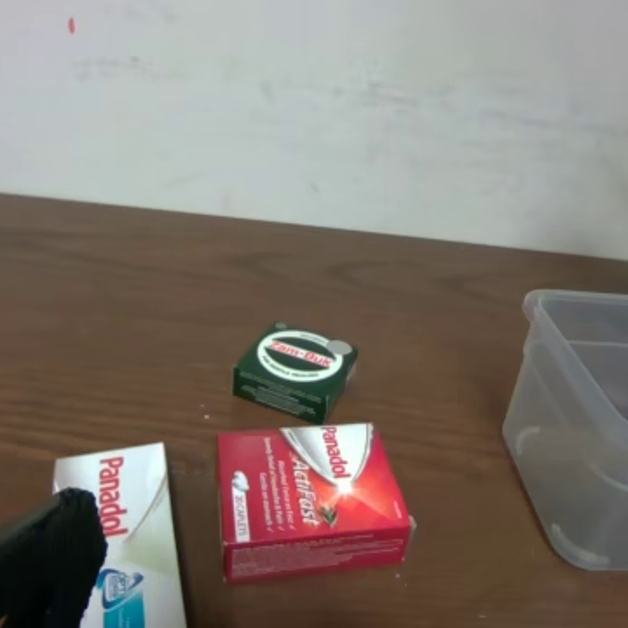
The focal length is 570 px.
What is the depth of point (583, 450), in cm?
27.0
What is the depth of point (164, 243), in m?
0.539
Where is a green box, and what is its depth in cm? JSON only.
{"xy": [292, 372], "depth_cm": 35.8}
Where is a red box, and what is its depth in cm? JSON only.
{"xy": [314, 517], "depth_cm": 26.1}
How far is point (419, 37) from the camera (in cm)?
52.3
